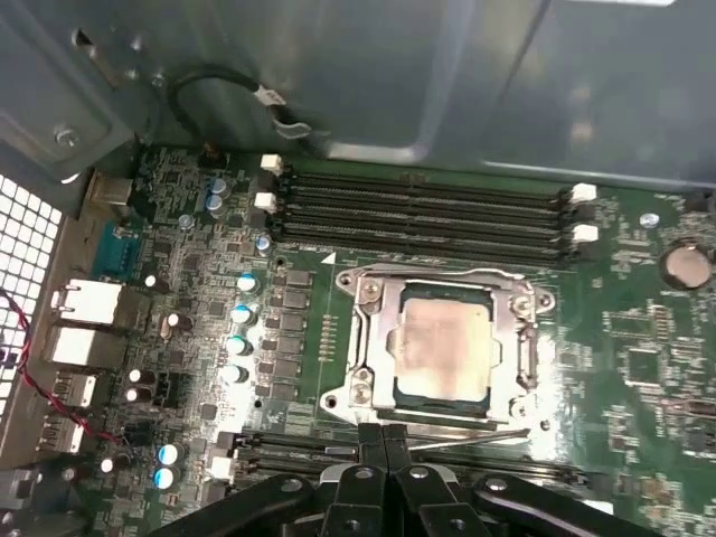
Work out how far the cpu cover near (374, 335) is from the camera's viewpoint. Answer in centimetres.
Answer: 19.8 centimeters
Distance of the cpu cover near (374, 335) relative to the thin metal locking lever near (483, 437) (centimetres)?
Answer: 6.4 centimeters
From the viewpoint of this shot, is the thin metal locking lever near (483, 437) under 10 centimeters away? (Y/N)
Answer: N
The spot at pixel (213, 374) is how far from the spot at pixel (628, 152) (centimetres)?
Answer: 21.2 centimeters
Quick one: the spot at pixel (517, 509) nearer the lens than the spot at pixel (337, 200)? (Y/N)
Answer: Y
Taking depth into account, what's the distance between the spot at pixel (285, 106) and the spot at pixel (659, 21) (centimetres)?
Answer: 13.9 centimeters
